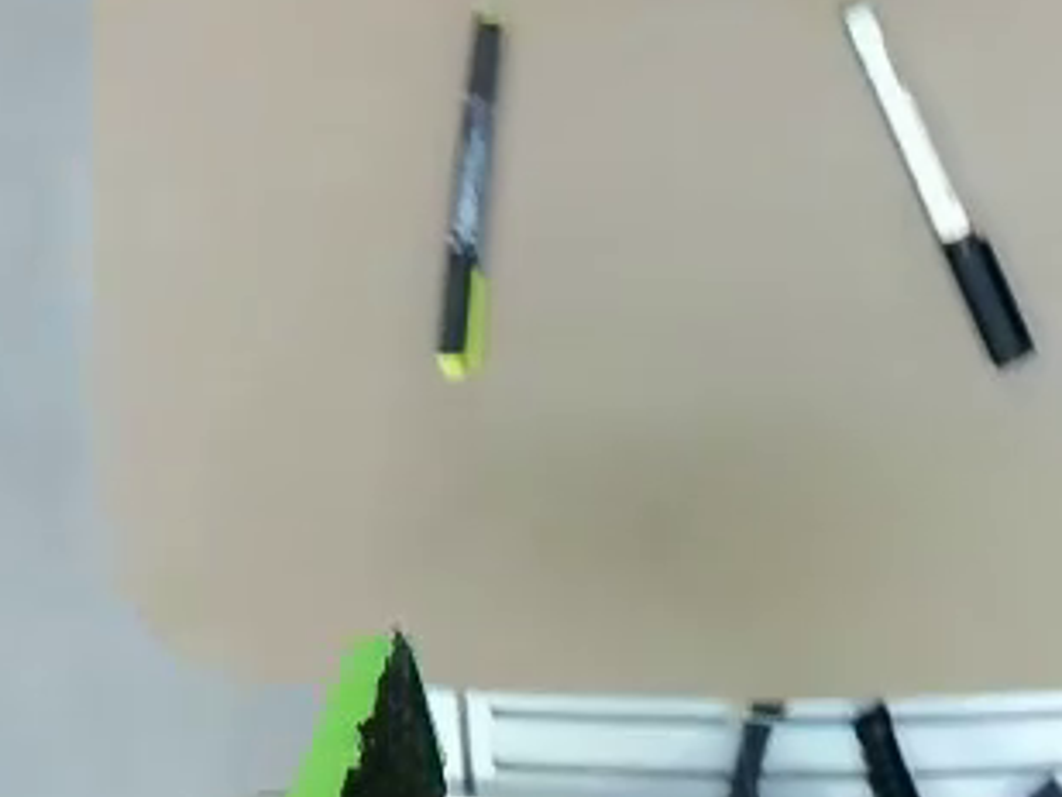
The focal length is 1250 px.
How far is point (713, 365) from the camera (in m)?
0.44
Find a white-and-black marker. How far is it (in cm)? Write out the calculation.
Position in the image: (967, 252)
Edge pixels: (857, 5), (1016, 359)
Size in the image = sqrt((1016 - 857)^2 + (359 - 5)^2) = 388 px
Physical size ≈ 13.5 cm
Depth = focal length * physical size / size in the image = 1250 * 13.5 / 388 = 43.5 cm
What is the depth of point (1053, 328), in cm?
42.4
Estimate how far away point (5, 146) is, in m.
1.43
